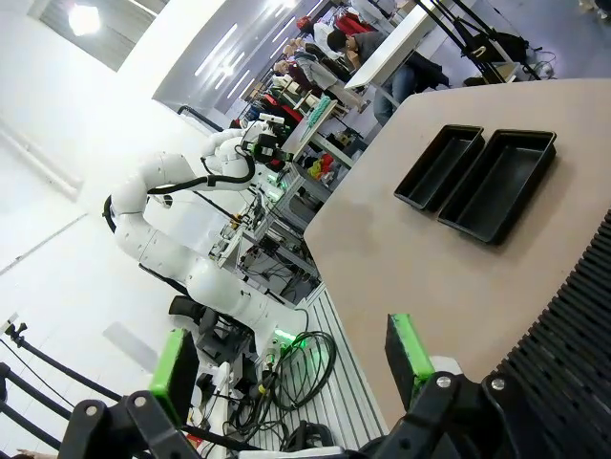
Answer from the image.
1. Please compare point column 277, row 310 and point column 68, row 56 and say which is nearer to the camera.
Point column 277, row 310.
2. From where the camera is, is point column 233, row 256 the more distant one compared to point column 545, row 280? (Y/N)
Y.
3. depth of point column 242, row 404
1.05 m.
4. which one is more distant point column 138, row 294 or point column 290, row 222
Point column 138, row 294.
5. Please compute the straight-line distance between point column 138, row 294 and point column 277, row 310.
3.19 m.
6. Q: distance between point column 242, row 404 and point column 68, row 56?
4.52 m.
